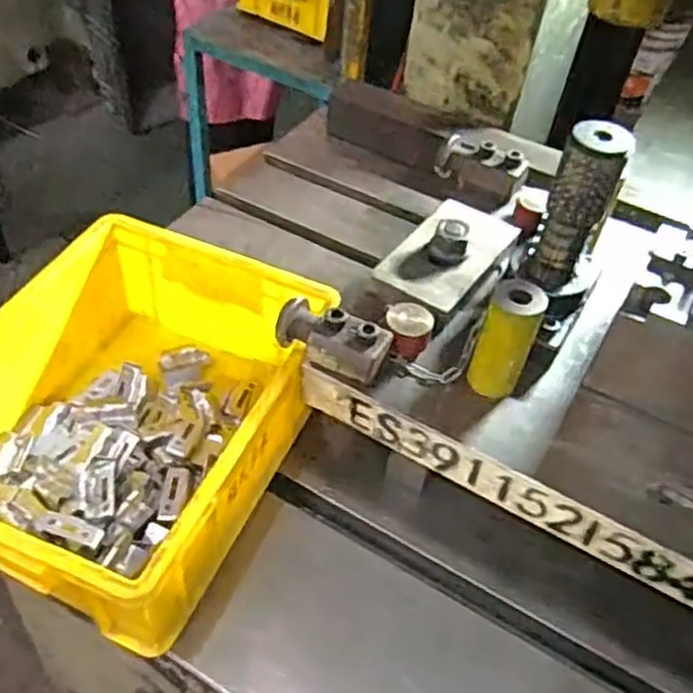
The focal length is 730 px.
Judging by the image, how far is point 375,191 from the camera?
970 mm

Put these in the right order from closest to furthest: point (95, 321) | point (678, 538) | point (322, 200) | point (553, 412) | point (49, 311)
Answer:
point (678, 538) < point (553, 412) < point (49, 311) < point (95, 321) < point (322, 200)

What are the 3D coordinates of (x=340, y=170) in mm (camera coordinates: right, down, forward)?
(-10, -242, 1017)

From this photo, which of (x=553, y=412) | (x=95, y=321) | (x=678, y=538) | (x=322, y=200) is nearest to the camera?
(x=678, y=538)

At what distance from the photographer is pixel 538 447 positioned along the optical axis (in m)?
0.566

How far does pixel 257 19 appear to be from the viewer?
1541 millimetres

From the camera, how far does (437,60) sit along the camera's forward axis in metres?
1.031

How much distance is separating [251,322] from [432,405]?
0.279 m

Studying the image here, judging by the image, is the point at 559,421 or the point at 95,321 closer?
the point at 559,421

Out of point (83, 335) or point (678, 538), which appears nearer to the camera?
point (678, 538)

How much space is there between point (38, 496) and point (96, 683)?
804 millimetres

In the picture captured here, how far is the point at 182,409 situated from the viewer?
0.693 metres

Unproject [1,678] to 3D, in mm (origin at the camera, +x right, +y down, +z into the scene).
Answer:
(-685, 659, 1378)

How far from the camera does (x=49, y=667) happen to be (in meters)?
1.181

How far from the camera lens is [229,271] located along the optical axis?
0.682 m

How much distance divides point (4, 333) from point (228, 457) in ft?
0.812

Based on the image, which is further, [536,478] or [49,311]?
[49,311]

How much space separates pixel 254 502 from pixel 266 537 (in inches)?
1.48

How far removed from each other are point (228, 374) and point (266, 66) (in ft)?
3.266

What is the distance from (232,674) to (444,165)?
55.2 centimetres

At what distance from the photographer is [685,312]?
545 millimetres

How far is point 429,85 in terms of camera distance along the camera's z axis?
105.9cm

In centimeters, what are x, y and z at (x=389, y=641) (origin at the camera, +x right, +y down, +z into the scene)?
(3.5, 24.5, 59.7)
